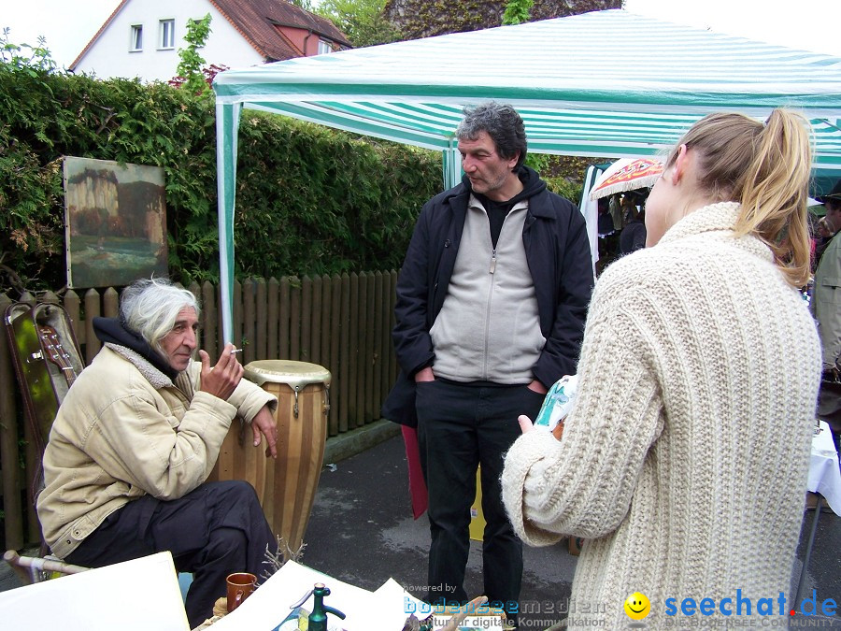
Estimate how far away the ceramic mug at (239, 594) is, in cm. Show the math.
Edges: (232, 573), (232, 611)
Real size ≈ 8.9 cm
Size in pixels = 611 − 573 = 38 px
Focal length ≈ 680 px
Depth = focal length × real size / size in pixels = 680 × 8.9 / 38 = 159.3 cm
